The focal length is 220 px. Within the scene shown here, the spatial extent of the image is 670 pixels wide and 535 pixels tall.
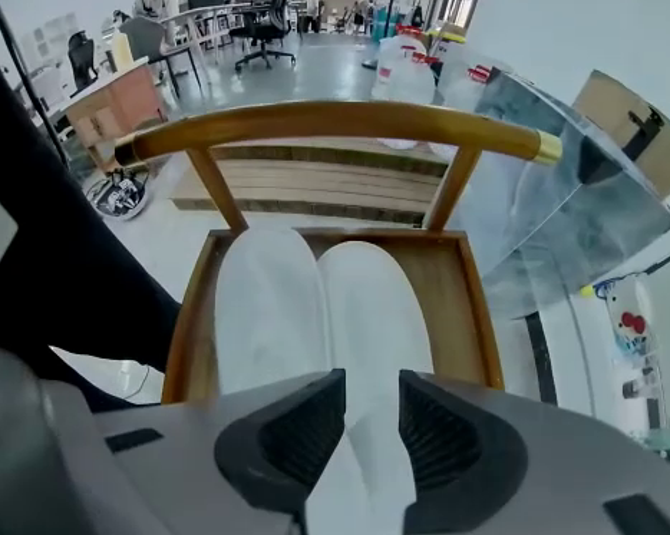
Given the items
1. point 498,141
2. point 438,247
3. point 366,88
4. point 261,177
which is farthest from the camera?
point 366,88

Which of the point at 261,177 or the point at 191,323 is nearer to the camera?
the point at 191,323

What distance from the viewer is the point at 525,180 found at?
0.335m

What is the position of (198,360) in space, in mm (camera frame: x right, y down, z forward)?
(-130, 86, 183)

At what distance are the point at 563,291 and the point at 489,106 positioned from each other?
0.713 meters

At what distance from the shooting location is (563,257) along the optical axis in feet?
1.205

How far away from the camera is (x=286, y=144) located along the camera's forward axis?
1.170 meters

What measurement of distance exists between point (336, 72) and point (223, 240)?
252.9 centimetres

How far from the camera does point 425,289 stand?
20.3cm

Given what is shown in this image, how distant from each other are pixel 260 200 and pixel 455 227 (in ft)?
3.075

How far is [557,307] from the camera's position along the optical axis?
62.4cm

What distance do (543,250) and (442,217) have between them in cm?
39.1

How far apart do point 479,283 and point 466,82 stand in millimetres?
1230

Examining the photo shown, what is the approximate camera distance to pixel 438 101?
1007mm

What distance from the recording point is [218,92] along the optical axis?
5.674 ft

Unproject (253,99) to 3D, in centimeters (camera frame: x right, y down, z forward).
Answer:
(-72.5, -137.7, 151.5)

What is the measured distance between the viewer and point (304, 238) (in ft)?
0.766

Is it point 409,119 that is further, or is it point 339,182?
point 339,182

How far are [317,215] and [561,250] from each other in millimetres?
1047

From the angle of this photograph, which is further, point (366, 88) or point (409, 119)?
point (366, 88)

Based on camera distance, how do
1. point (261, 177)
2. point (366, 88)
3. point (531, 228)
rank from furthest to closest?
point (366, 88), point (261, 177), point (531, 228)

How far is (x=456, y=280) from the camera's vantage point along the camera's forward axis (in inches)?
8.00

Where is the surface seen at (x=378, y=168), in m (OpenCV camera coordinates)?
(0.246, -0.599, 1.209)
